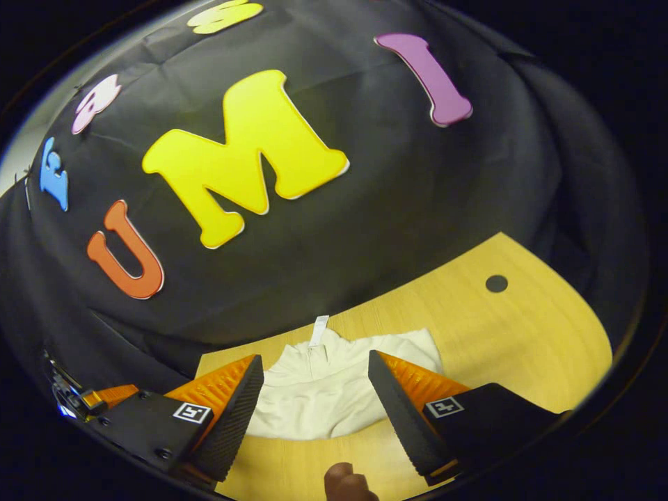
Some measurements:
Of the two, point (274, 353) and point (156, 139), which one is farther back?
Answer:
Point (274, 353)
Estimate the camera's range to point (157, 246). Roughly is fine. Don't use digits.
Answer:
Four hundred twenty-eight millimetres
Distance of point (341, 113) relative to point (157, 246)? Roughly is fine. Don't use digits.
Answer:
Five hundred forty-five millimetres
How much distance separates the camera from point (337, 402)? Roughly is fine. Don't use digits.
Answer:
Three hundred forty-three millimetres
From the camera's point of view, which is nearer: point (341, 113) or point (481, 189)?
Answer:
Point (341, 113)
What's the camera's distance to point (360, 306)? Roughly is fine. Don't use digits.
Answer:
Five hundred eighty-five millimetres
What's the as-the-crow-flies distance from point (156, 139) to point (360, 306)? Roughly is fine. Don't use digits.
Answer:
Six hundred ninety-eight millimetres
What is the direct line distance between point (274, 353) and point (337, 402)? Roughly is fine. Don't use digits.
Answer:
Two hundred eighty millimetres
